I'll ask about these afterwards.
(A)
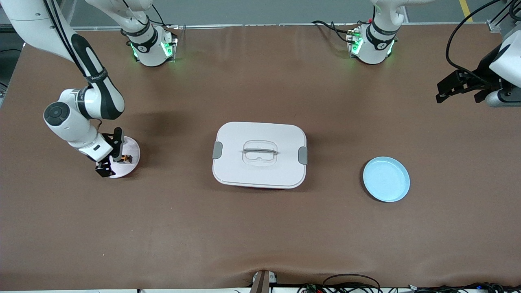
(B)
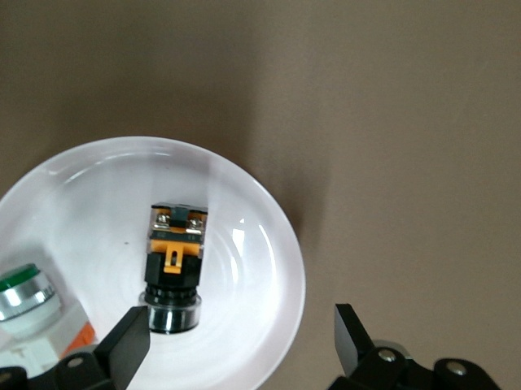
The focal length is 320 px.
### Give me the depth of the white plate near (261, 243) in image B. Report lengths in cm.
19.8 cm

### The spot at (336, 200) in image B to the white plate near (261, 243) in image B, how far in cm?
5.6 cm

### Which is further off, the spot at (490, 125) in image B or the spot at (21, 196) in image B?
The spot at (490, 125) in image B

